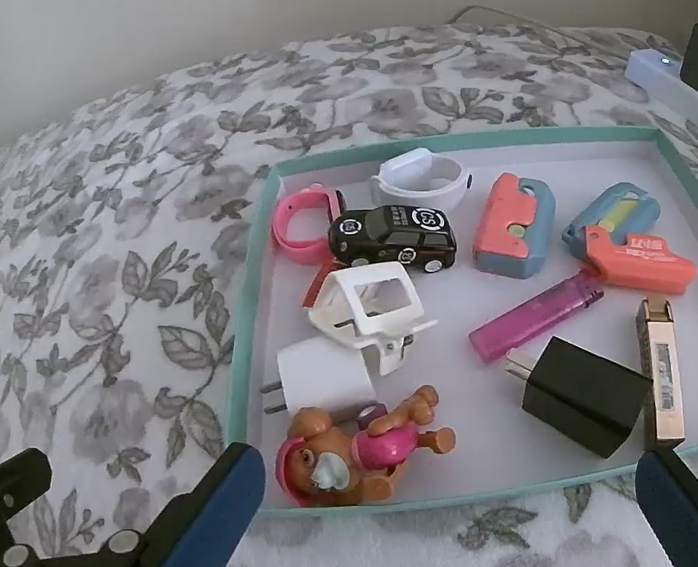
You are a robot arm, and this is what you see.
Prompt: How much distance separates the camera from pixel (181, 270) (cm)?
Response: approx. 31.8 cm

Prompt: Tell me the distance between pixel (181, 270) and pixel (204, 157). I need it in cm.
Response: approx. 13.8 cm

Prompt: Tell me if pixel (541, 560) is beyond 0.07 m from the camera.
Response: yep

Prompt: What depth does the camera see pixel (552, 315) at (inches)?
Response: approx. 8.5 in

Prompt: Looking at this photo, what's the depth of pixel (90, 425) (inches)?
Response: approx. 10.2 in

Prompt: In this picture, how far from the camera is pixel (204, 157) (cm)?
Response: approx. 40.2 cm

